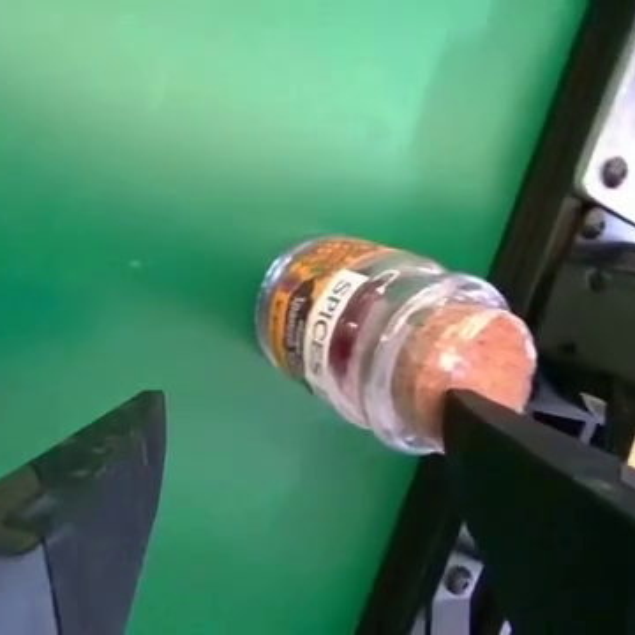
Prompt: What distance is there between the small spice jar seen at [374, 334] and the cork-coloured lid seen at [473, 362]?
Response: About 0.019 metres.

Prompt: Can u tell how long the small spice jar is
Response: About 0.067 metres.

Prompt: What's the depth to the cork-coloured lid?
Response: About 0.103 metres.

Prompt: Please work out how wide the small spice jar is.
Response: About 0.038 metres.

